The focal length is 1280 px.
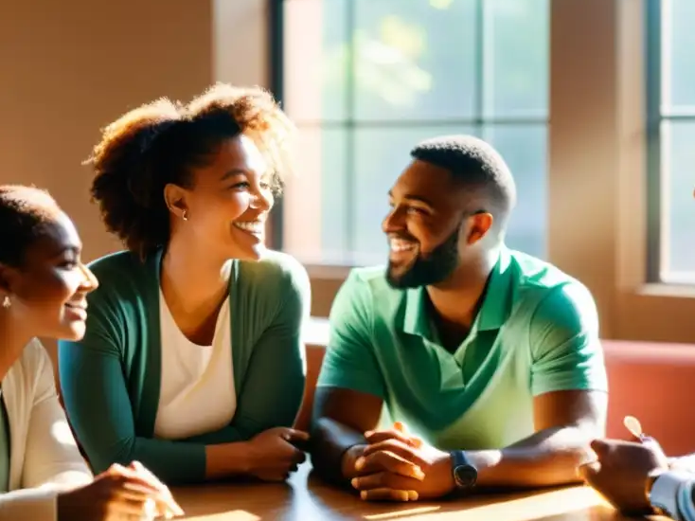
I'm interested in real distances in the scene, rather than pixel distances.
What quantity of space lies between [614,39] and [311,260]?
4.58ft

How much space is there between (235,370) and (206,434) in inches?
5.5

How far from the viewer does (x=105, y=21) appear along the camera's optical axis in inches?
181

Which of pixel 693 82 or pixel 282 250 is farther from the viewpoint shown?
pixel 282 250

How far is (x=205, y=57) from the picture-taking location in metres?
4.36

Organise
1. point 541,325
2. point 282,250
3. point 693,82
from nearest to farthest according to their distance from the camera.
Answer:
point 541,325 < point 693,82 < point 282,250

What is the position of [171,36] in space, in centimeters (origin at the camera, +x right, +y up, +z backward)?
(-61, 78, -444)

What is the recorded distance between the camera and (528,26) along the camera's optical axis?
4094 millimetres

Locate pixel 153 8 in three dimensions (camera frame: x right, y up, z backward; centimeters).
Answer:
(-68, 88, -447)

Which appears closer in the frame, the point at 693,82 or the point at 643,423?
the point at 643,423

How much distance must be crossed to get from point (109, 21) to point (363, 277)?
2.18 m

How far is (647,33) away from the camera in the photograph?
3770 mm

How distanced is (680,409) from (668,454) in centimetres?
11

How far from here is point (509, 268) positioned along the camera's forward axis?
2706mm

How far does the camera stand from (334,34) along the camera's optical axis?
4504 mm

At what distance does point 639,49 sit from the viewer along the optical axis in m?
3.75

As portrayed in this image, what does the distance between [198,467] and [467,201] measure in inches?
30.4

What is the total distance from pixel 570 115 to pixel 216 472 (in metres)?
1.78

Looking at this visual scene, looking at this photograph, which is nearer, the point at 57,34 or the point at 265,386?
the point at 265,386

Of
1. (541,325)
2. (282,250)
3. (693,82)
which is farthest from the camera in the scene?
(282,250)

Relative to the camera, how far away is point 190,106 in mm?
2728

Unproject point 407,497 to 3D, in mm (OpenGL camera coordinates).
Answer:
(108, -426, -2310)

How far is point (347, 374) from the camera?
267 centimetres
